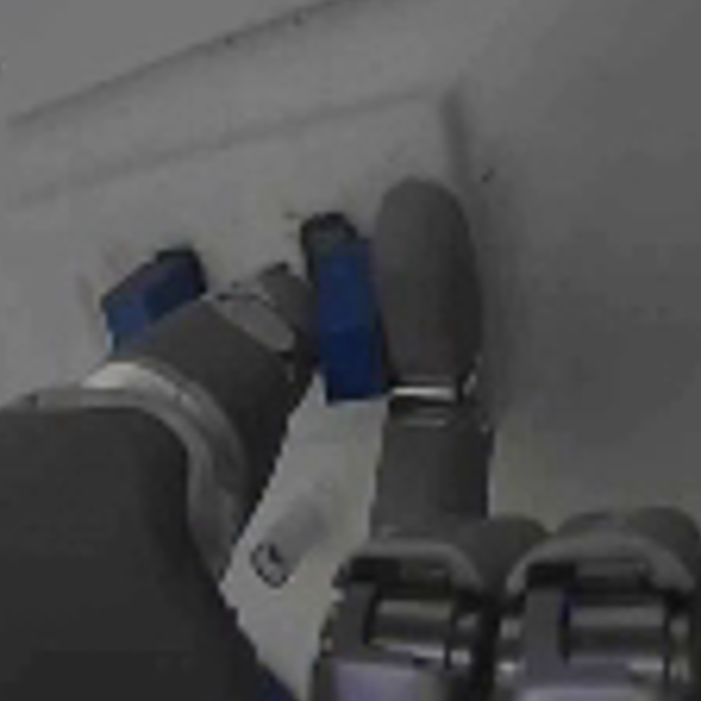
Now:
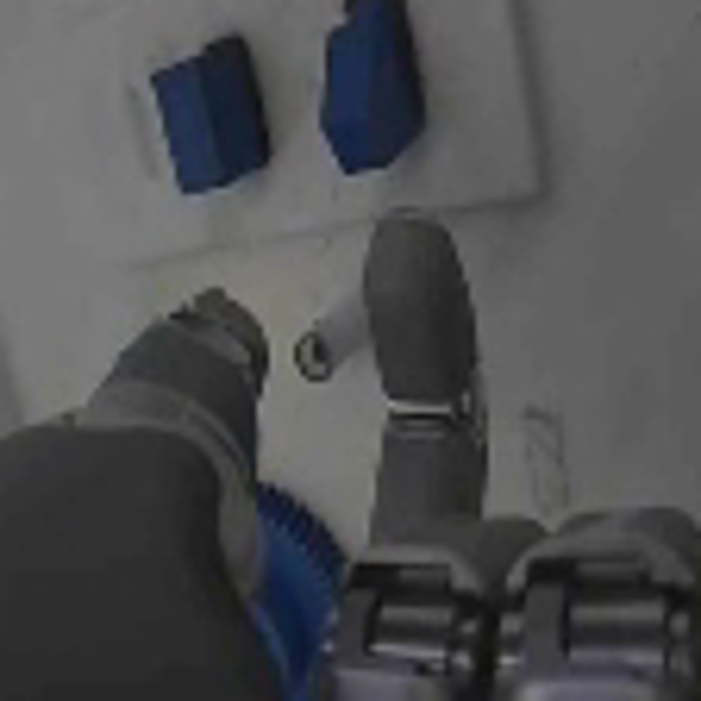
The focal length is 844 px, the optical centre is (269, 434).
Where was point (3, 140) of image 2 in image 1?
out of view
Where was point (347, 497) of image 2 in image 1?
[307, 664]
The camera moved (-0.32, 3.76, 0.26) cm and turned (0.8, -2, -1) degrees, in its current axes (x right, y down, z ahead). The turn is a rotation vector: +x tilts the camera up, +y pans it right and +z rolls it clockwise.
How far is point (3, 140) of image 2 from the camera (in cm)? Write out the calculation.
Same point in image 1: out of view, so can't triangulate
Depth by eye ≈ 22.5 cm
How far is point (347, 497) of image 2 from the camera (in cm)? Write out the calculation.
Same point in image 1: (307, 664)
Lens distortion: too large to triangulate
Depth by eye ≈ 20.7 cm
